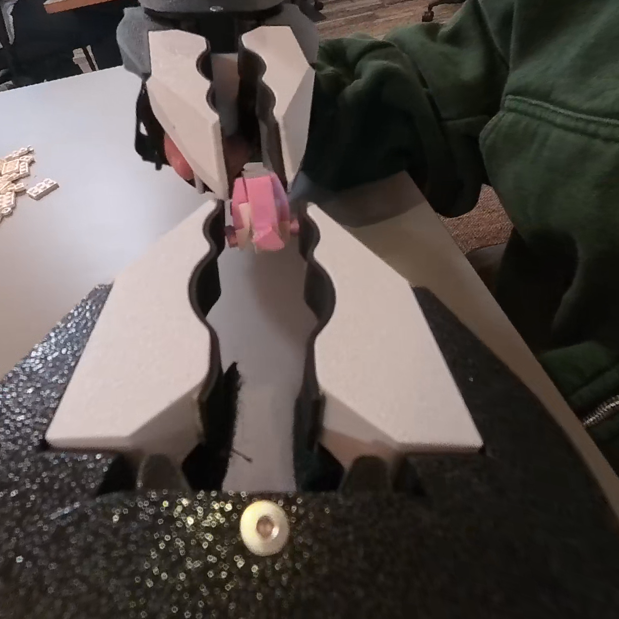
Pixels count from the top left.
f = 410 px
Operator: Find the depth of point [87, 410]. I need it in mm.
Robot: 67 mm, roughly.
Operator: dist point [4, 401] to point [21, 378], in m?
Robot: It comes to 0.005 m.
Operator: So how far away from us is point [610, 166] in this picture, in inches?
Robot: It's 6.2 in away.
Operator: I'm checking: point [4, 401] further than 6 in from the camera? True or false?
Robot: false
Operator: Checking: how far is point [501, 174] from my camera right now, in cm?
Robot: Roughly 22.5 cm from the viewpoint.
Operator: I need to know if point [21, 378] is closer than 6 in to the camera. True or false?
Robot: true
